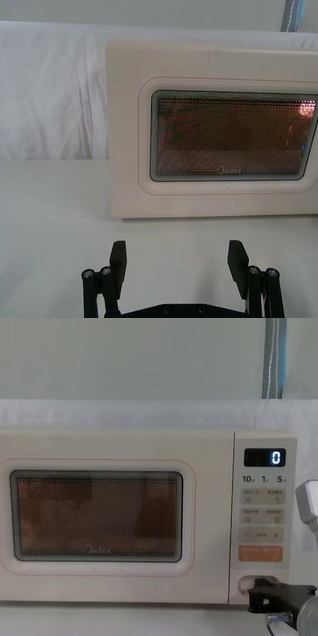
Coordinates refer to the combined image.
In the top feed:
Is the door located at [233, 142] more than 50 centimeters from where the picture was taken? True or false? false
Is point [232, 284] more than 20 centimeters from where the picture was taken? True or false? true
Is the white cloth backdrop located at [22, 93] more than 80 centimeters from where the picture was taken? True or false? false
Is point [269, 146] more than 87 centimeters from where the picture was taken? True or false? false
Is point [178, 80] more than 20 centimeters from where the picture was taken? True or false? true
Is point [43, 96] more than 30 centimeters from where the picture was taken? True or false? true
